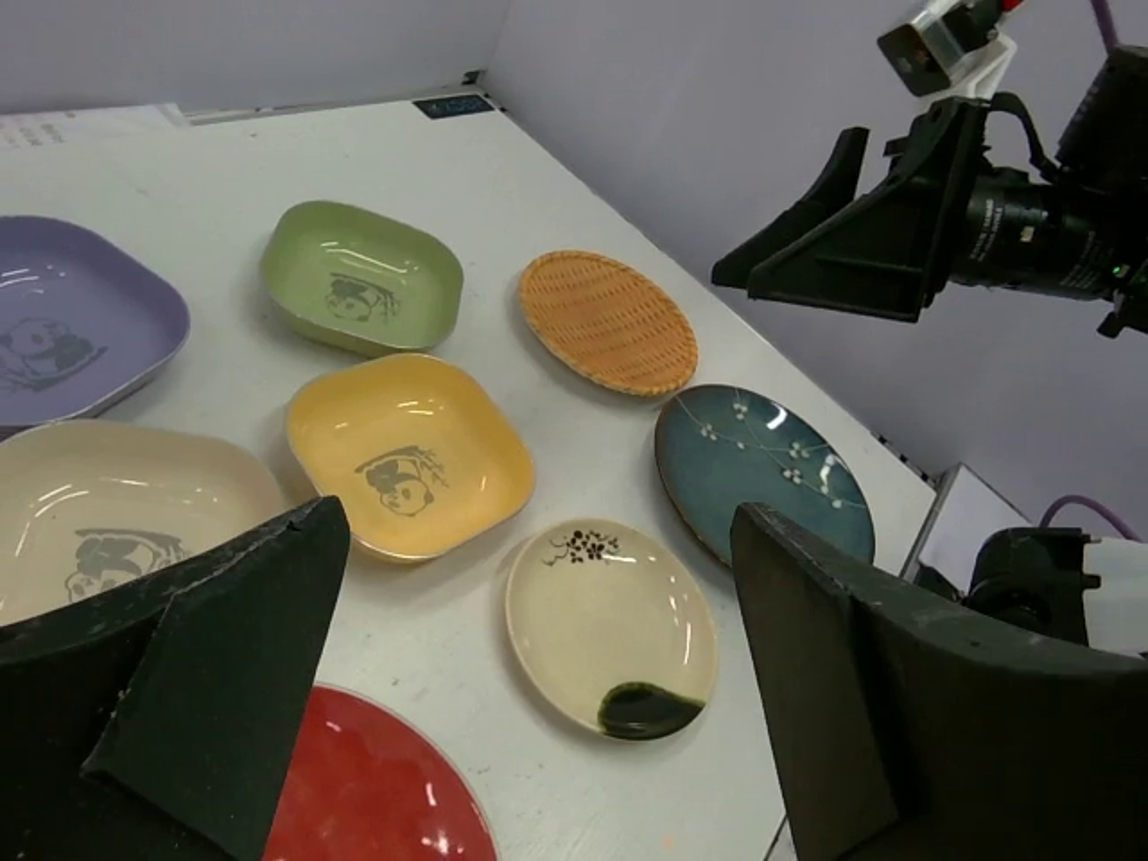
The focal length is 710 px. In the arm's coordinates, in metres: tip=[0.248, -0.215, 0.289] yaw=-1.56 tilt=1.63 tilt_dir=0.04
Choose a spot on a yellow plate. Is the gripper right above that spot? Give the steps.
Yellow plate: pixel (397, 434)
Spot straight below the gripper: (326, 825)
Offset right in the image ~ -0.007 m, after correcting for the viewing angle (in raw pixels, the point is right of the landing spot)
Offset up in the image ~ 0.246 m
Image right, in the arm's axes = (cos(yaw), sin(yaw)) = (cos(-1.56), sin(-1.56)) = (0.011, -1.000)
Image up, in the arm's axes = (-sin(yaw), cos(yaw)) = (1.000, 0.011)
Move = offset right * image right + offset up * image up = -0.007 * (0.011, -1.000) + 0.246 * (1.000, 0.011) = (0.246, 0.010) m
New position = tip + move = (0.248, -0.215) + (0.246, 0.010) = (0.494, -0.205) m
Length of the move = sqrt(0.246**2 + 0.010**2) = 0.246 m
Lined up (within 0.02 m)? 0.246 >= 0.02, so no
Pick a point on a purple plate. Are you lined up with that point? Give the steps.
Purple plate: pixel (94, 323)
Spot straight below the gripper: (326, 825)
Offset right in the image ~ -0.209 m
Offset up in the image ~ 0.264 m
Image right, in the arm's axes = (cos(yaw), sin(yaw)) = (cos(-1.56), sin(-1.56)) = (0.011, -1.000)
Image up, in the arm's axes = (-sin(yaw), cos(yaw)) = (1.000, 0.011)
Move = offset right * image right + offset up * image up = -0.209 * (0.011, -1.000) + 0.264 * (1.000, 0.011) = (0.262, 0.212) m
New position = tip + move = (0.248, -0.215) + (0.262, 0.212) = (0.510, -0.003) m
Length of the move = sqrt(0.262**2 + 0.212**2) = 0.337 m
Lined up (within 0.02 m)? 0.337 >= 0.02, so no
